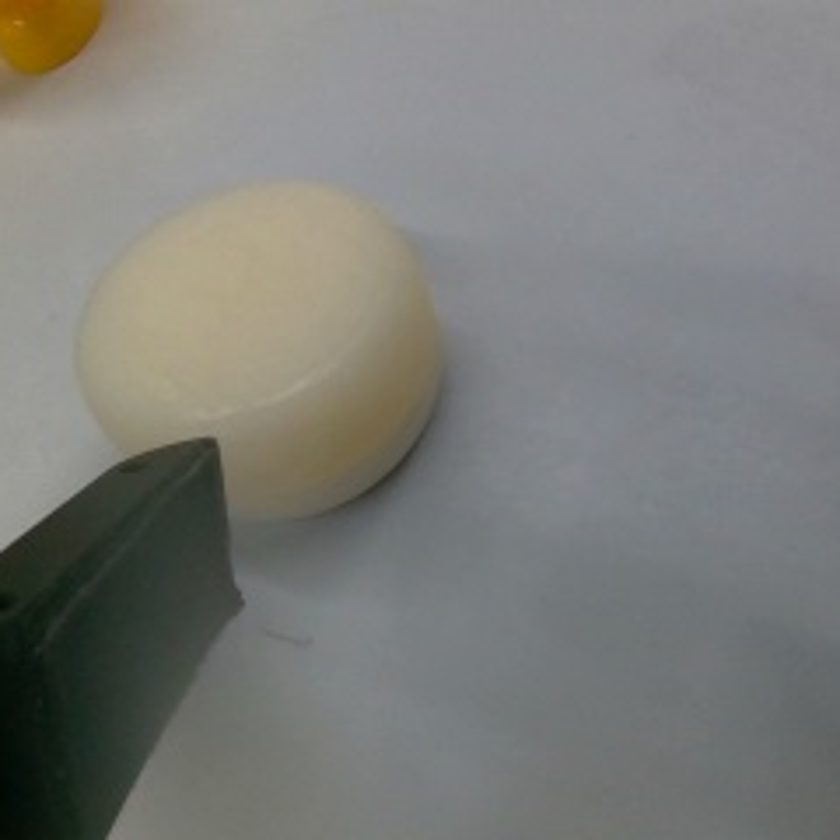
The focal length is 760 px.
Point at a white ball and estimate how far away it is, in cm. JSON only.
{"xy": [260, 341], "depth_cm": 13.2}
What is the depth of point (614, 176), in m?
0.19
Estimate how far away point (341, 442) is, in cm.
13.2
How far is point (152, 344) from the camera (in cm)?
13.4
